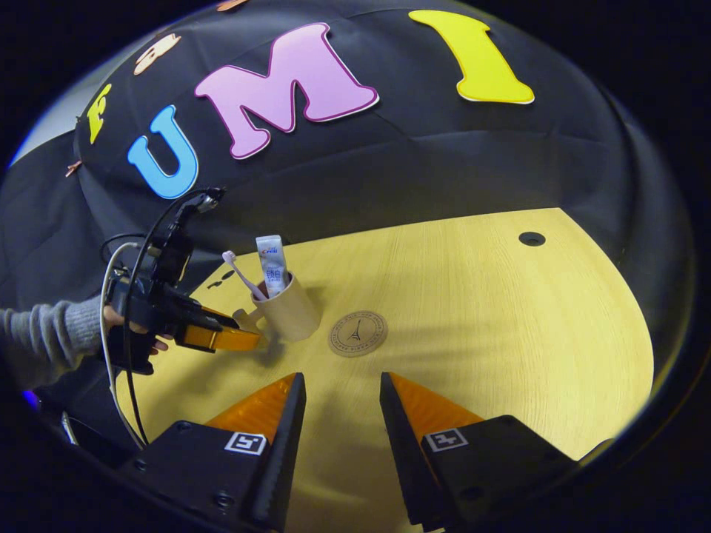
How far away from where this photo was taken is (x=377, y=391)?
0.224 meters

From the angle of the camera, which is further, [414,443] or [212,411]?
[212,411]

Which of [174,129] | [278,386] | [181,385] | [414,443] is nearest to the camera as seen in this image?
[414,443]

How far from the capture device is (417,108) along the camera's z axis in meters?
0.330

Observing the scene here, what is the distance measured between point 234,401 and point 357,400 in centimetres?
18.7

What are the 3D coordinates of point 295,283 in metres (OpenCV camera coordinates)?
(-0.087, 0.027, 0.338)

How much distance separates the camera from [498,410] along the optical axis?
153 mm

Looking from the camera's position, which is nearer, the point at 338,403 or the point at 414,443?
the point at 414,443

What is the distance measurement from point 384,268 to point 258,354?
27.6 centimetres

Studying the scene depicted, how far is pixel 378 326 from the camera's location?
1.023 ft

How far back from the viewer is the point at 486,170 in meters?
0.391

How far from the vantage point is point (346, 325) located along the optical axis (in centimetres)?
33.6

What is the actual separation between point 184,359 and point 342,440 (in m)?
0.407

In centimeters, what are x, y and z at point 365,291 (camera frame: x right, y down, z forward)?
(1.7, 4.6, 39.1)

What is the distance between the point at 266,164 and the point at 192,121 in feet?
0.844

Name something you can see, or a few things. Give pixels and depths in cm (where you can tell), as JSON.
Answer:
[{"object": "cup", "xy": [288, 311], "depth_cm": 32.1}, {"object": "coaster", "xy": [358, 333], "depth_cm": 31.3}, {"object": "grey sleeve", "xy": [47, 333]}, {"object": "black cloth wall", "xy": [381, 170], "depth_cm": 45.2}]

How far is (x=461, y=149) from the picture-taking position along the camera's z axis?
374 mm

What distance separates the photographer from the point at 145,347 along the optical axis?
0.166m
